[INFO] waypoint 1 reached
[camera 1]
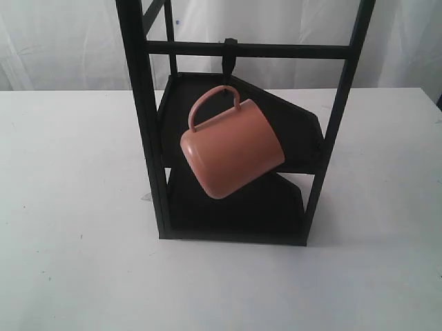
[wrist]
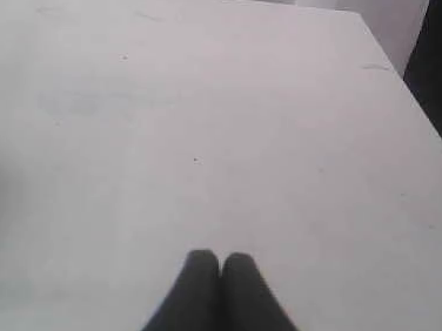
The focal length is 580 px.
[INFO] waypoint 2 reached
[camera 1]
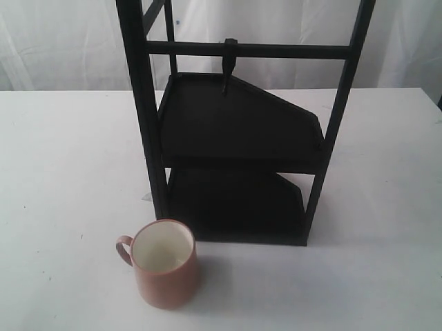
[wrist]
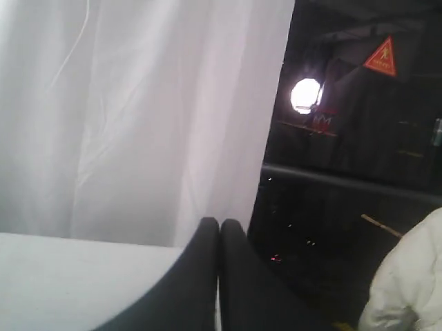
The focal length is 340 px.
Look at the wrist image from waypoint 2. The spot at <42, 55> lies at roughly 535 millimetres from the camera.
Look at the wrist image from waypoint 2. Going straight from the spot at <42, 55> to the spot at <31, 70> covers 29 millimetres.
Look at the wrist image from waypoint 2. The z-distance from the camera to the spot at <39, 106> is 547 millimetres.
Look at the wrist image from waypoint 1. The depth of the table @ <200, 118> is 450 millimetres.
